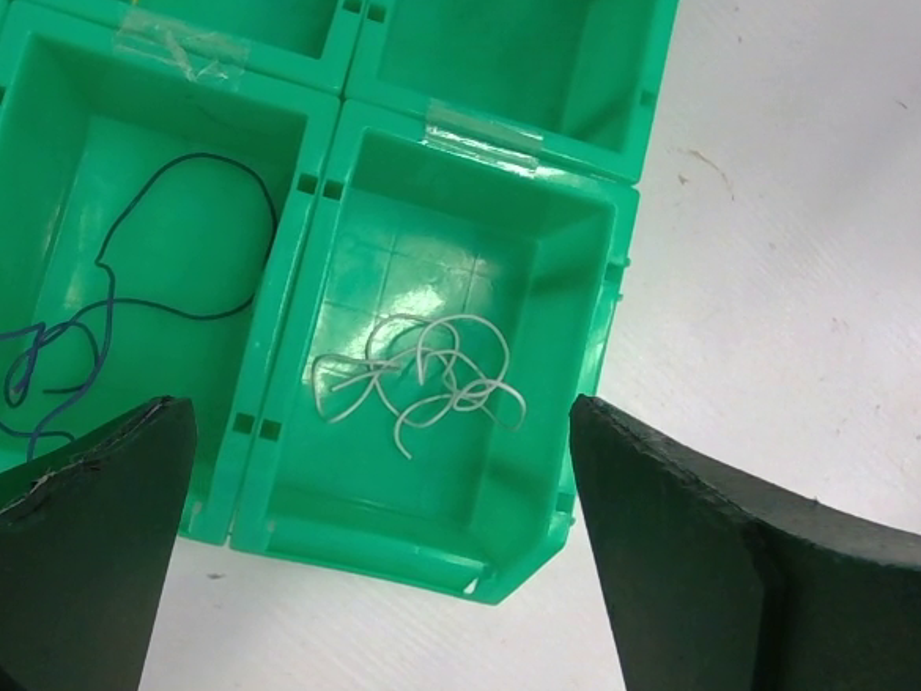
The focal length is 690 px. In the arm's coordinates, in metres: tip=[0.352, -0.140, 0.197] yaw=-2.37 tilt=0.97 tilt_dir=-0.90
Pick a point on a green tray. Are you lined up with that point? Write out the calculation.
Green tray: pixel (454, 232)
Spot straight below the gripper: (334, 399)
Gap right in the picture ≈ 0.058 m
Gap up in the picture ≈ 0.081 m
Picture right, in the arm's axes = (cos(yaw), sin(yaw)) = (cos(-2.37), sin(-2.37)) = (-0.717, -0.697)
Picture up, in the arm's axes = (-sin(yaw), cos(yaw)) = (0.697, -0.717)
Move = gap right · picture right + gap up · picture up = 0.058 · (-0.717, -0.697) + 0.081 · (0.697, -0.717) = (0.015, -0.099) m
New position = tip + move = (0.352, -0.140) + (0.015, -0.099) = (0.367, -0.239) m
Length of the move = √(0.015² + (-0.099)²) = 0.100 m
Lined up (within 0.02 m)? 0.100 ≥ 0.02, so no
